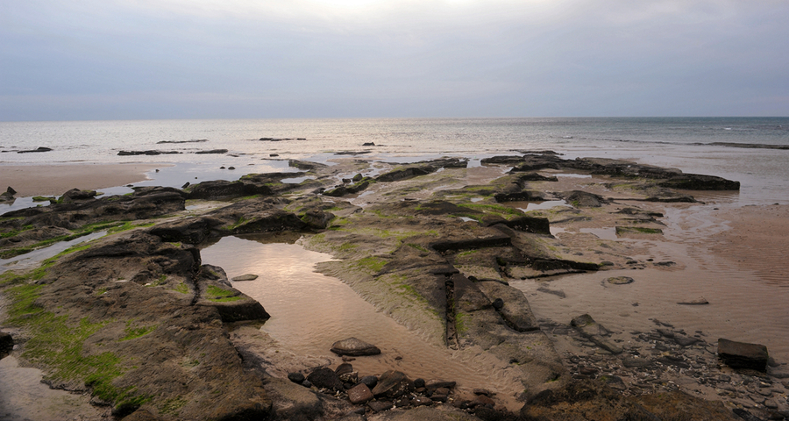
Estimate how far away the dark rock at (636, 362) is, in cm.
494.9
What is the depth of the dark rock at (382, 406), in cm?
415.6
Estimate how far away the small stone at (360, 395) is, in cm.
432.4
